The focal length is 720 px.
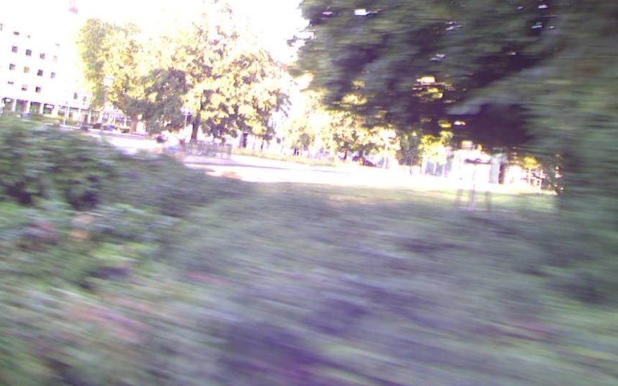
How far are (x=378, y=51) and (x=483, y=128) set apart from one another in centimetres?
324

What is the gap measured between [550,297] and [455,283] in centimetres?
49

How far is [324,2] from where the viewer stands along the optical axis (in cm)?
972

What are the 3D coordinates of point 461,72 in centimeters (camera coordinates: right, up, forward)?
(149, 115, 718)

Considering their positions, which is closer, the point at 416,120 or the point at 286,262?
the point at 286,262

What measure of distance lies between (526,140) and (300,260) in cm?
760

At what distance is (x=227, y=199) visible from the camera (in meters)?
5.96

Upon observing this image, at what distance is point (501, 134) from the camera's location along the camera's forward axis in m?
10.7

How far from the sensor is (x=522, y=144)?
38.9ft

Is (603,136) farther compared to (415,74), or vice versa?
(415,74)

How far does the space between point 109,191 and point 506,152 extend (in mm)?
8029

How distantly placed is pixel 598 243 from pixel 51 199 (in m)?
3.96

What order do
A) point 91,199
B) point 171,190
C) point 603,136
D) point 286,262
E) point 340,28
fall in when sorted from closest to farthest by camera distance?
1. point 286,262
2. point 603,136
3. point 171,190
4. point 91,199
5. point 340,28

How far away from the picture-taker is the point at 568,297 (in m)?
3.74

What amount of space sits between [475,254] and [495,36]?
10.2 feet

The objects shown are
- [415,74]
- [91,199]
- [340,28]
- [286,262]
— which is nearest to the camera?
[286,262]

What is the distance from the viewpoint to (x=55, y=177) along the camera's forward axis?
615 cm

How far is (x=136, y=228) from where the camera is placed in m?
4.71

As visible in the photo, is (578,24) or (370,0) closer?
(578,24)

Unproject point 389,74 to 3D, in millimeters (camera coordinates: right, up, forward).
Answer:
(861, 1253, 7906)

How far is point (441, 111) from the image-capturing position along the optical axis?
36.9 feet

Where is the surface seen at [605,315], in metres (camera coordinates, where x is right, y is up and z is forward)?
(1.41, -0.56, 3.62)

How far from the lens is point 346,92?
10.8 metres
